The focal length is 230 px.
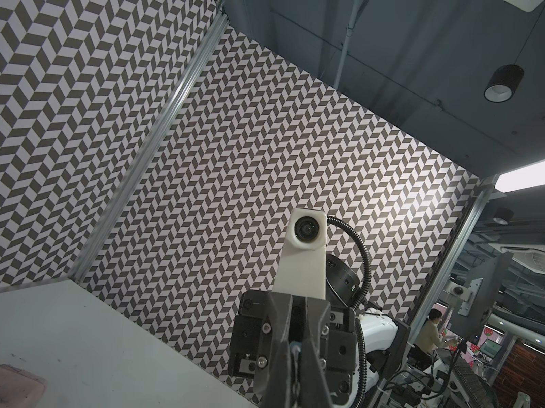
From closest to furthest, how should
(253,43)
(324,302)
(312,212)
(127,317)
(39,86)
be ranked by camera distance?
(324,302) < (312,212) < (39,86) < (127,317) < (253,43)

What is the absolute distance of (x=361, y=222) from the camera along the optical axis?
0.72 metres

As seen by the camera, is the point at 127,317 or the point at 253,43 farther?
the point at 253,43

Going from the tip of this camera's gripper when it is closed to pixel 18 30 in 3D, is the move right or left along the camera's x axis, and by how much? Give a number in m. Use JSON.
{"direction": "left", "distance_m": 0.429}

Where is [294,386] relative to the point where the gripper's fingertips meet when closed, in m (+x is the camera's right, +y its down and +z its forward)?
(0.000, -0.004, -0.020)

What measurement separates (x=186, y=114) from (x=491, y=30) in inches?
105.76

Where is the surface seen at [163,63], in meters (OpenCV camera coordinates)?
(-0.304, -0.372, 0.718)

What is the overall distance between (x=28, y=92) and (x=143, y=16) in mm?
296

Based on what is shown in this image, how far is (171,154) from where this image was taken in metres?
0.81

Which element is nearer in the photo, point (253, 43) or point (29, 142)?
point (29, 142)

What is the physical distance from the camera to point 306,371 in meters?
0.07

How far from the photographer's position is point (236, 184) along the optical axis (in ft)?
2.54

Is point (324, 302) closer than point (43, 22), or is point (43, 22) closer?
point (324, 302)

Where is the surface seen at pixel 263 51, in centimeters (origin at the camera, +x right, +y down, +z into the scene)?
(-2.2, -47.3, 81.5)

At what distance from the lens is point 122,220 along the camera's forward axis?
79.8 cm

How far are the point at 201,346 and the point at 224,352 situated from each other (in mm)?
77

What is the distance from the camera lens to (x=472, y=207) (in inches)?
26.32

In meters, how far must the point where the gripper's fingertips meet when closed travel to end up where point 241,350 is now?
0.10

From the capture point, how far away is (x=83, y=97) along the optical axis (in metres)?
0.58

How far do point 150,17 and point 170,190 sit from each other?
423mm

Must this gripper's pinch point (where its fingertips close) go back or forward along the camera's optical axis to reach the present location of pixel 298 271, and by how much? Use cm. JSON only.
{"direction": "forward", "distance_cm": 9.8}

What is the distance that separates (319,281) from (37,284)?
2.799 ft

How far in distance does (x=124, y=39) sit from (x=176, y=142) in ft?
0.89

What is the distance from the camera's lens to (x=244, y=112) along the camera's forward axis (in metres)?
0.80

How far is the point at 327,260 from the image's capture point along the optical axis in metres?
0.25

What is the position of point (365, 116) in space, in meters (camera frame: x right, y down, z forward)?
(0.314, -0.266, 0.757)

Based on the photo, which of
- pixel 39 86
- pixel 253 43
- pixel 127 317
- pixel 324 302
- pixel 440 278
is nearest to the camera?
pixel 324 302
